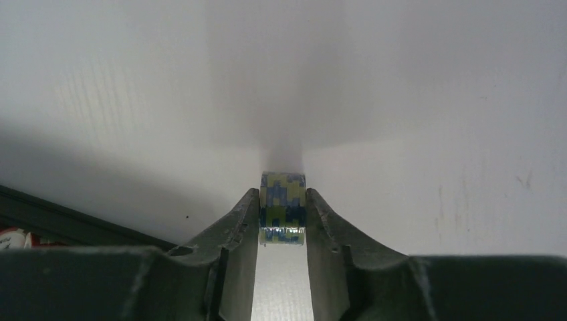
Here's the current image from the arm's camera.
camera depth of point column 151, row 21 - 16.1 cm
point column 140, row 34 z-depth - 16.2 cm
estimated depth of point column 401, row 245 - 18.7 cm
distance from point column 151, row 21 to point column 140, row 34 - 1.0 cm
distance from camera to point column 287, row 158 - 17.6 cm
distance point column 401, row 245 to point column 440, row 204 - 3.6 cm
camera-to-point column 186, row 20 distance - 16.1 cm
